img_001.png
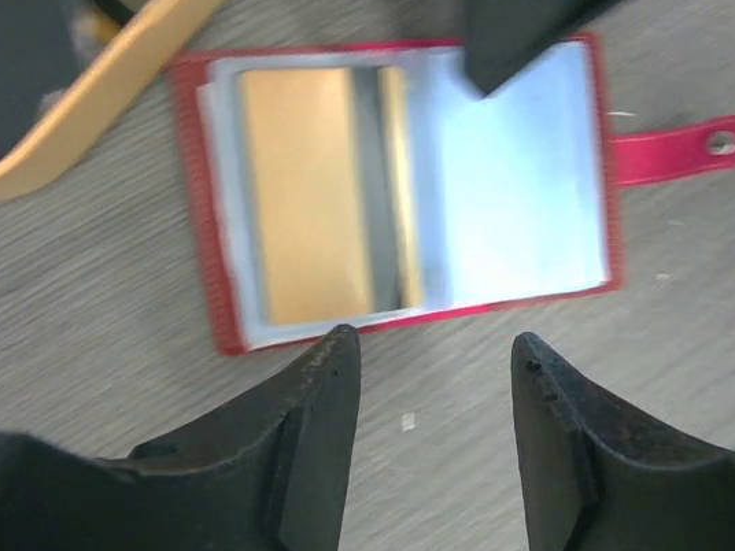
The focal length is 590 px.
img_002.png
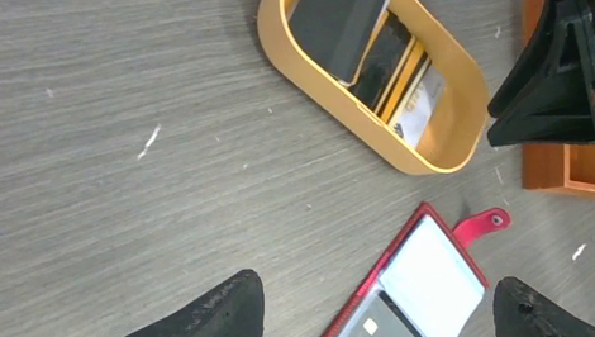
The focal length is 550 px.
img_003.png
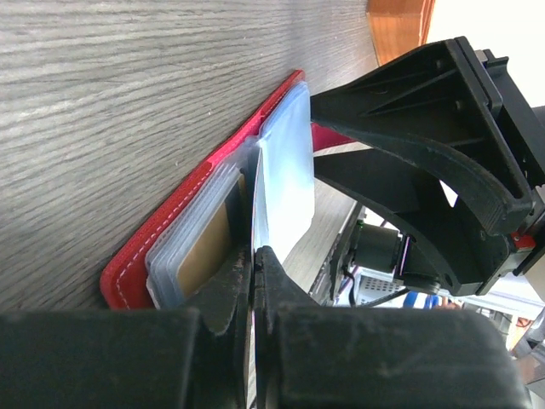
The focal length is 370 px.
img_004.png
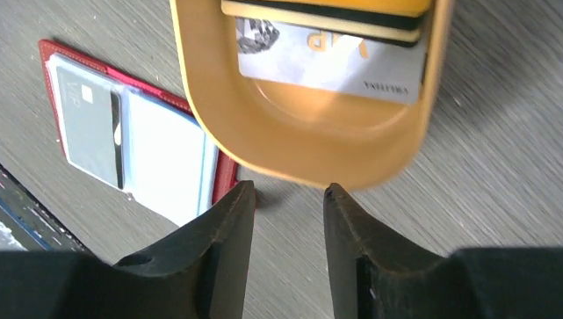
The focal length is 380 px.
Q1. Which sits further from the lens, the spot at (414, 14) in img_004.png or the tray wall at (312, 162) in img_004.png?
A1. The tray wall at (312, 162) in img_004.png

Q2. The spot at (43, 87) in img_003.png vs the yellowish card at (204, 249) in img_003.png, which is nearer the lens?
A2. The spot at (43, 87) in img_003.png

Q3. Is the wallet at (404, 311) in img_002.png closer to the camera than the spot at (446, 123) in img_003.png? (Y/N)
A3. N

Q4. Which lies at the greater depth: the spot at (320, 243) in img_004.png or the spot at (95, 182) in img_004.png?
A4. The spot at (95, 182) in img_004.png

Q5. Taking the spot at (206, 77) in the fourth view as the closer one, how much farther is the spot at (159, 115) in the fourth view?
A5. 65 millimetres

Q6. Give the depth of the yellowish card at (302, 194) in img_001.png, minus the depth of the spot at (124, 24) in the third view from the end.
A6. -135 millimetres

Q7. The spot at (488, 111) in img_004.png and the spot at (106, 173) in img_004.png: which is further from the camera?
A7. The spot at (106, 173) in img_004.png

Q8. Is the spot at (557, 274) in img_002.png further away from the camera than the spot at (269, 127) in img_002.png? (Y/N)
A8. Y

